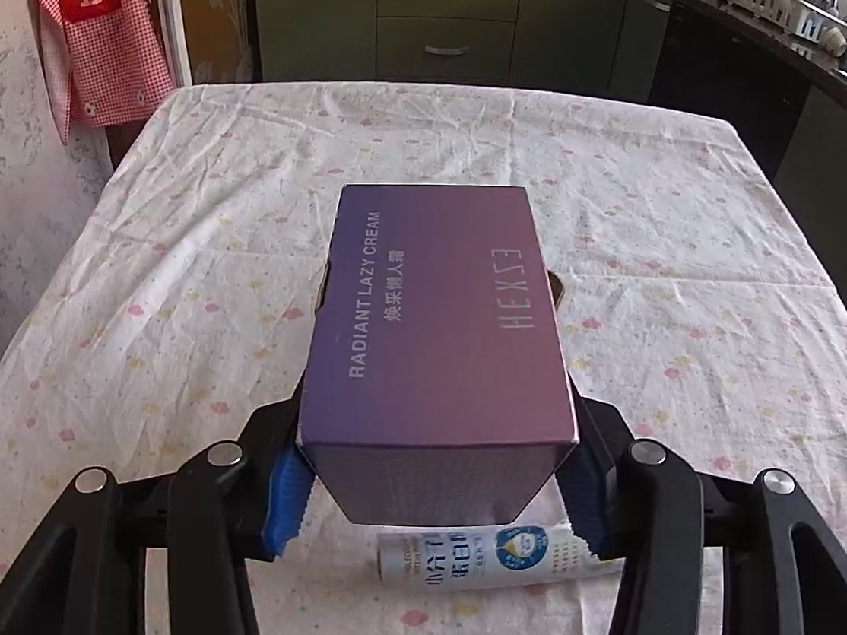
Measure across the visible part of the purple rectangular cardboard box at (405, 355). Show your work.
Actual span ~ 5.3 cm
Endpoints: (308, 355), (562, 355)
Apparent span = 562 - 308 = 254 px
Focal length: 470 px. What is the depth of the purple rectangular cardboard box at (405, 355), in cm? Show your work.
Depth = focal length * actual span / apparent span = 470 * 5.3 / 254 = 9.8 cm
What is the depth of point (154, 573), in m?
0.14
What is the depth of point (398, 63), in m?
1.51
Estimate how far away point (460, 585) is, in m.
0.14
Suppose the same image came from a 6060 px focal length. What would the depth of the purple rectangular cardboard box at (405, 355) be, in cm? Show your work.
Depth = focal length * actual span / apparent span = 6060 * 5.3 / 254 = 126.4 cm
